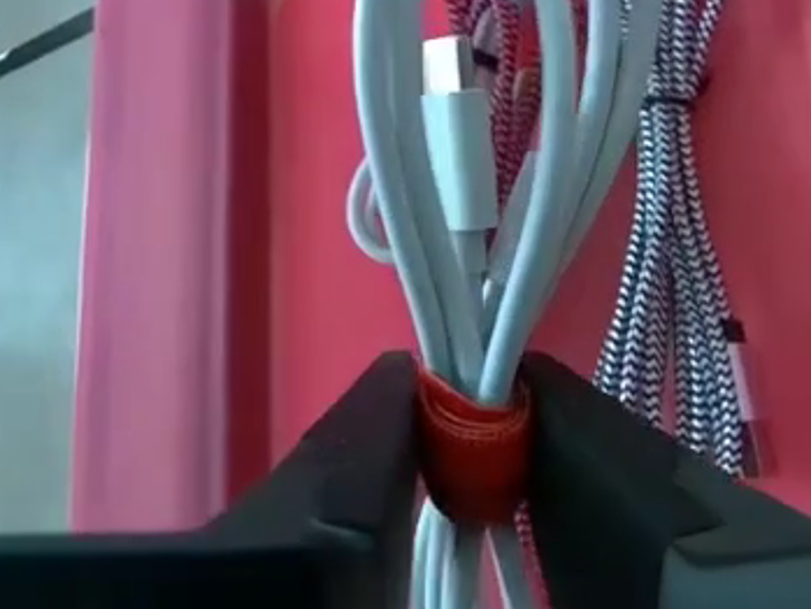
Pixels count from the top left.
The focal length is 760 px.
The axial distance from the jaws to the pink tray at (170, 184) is 12.8 cm.
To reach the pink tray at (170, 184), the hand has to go left.
